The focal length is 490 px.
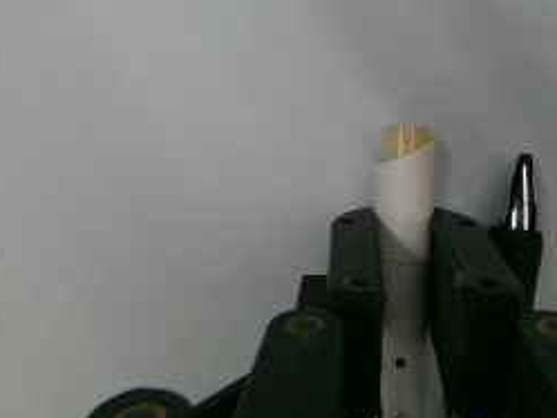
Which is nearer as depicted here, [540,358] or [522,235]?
[540,358]

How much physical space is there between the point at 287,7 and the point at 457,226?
6.3 centimetres

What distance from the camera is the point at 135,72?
0.381 feet

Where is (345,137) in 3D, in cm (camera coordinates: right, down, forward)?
(1.5, -1.6, 11.0)

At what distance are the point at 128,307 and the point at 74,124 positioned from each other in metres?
0.04

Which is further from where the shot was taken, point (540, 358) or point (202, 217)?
point (202, 217)

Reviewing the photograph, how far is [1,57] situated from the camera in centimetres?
12.0

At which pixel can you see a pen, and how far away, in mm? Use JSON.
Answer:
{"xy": [517, 206], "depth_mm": 98}

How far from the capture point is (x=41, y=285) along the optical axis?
4.76 inches

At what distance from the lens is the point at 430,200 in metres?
0.09

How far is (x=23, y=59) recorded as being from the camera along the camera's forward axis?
11.9 cm

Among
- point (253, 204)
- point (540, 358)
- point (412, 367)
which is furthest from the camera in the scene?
point (253, 204)

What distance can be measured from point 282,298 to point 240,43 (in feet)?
0.19

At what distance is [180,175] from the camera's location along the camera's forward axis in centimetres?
11.6

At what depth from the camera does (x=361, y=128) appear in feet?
0.36

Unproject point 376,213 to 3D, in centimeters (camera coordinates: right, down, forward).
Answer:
(1.8, 0.1, 8.9)

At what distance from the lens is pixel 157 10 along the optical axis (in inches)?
4.52

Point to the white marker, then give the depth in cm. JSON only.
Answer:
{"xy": [401, 197], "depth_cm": 8.6}

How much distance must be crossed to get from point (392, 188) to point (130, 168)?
2.44 inches
